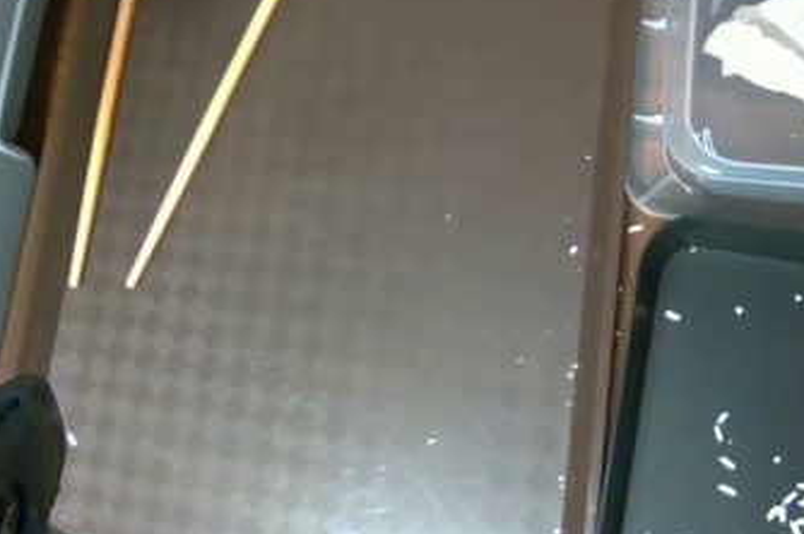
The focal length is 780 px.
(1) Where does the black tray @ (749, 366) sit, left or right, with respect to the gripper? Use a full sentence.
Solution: In the photo, the black tray @ (749, 366) is found to the right of the gripper.
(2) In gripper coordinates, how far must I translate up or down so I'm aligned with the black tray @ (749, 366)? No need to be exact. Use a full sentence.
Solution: The TCP, moving up or down in the tool frame to center on the black tray @ (749, 366), needs to go 145 mm down.
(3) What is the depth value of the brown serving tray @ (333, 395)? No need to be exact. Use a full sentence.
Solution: The z-distance from the camera to the brown serving tray @ (333, 395) is 370 mm.
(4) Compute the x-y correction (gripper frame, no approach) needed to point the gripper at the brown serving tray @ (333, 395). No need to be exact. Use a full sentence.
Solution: The alignment correction needed for the brown serving tray @ (333, 395) in the end effector's frame is 50 mm to the left and 183 mm down.
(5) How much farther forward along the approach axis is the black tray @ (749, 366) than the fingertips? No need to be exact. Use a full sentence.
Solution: The fingertips would come level with the black tray @ (749, 366) after a forward move of 194 mm.
